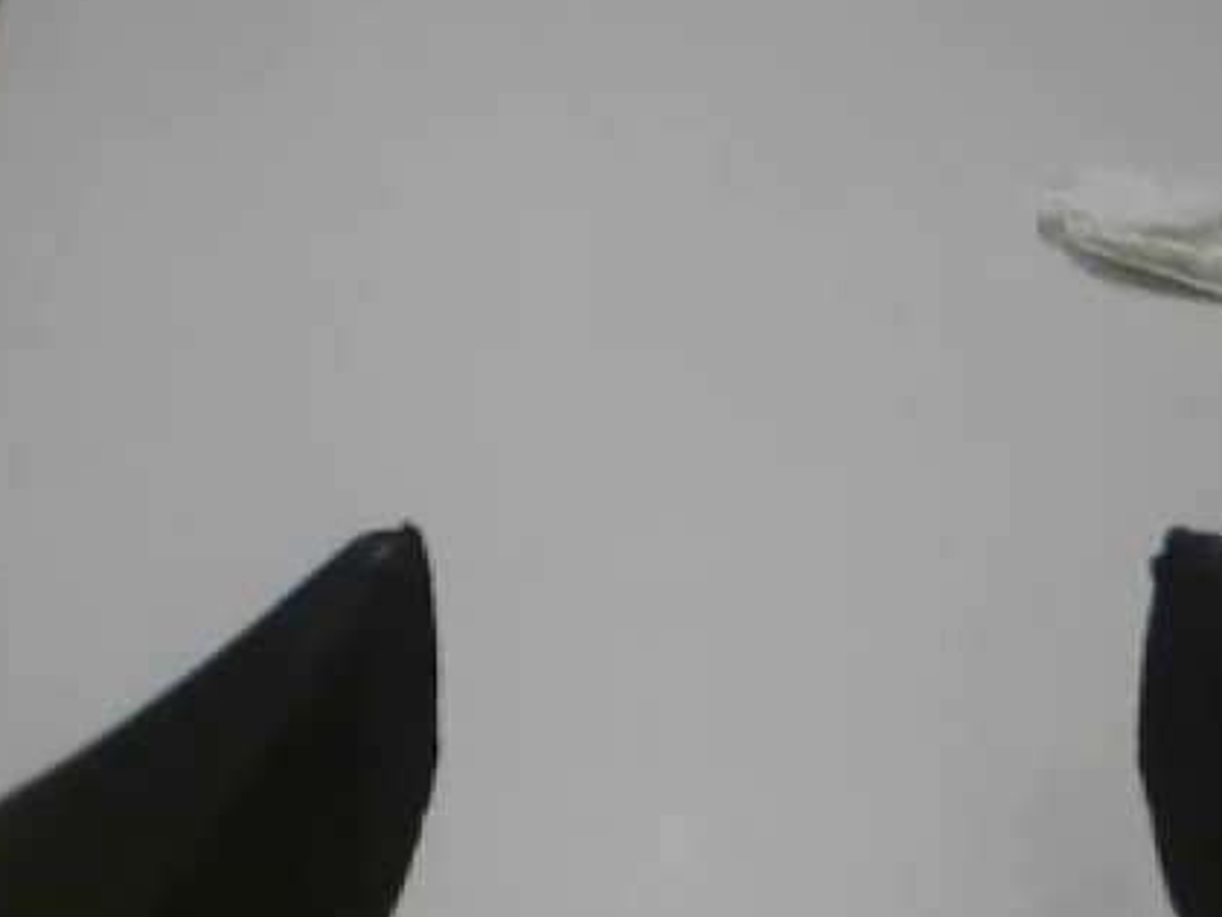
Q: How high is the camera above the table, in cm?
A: 35.4 centimeters.
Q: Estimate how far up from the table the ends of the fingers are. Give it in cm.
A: 24.1 centimeters.
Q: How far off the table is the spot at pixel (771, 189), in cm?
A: 0.0 centimeters.
